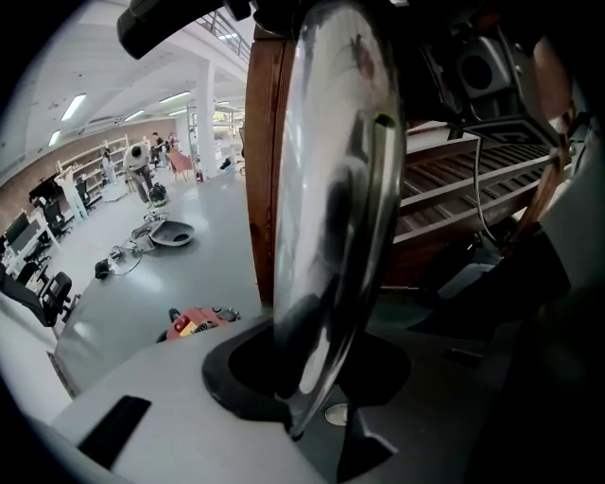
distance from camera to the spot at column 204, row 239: 1.260 meters.
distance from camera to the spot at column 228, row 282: 0.948 meters.
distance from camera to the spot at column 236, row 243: 1.279 meters.
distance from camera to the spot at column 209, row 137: 2.071 meters.
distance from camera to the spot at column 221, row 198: 2.001 meters.
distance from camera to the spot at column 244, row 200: 1.969 meters.
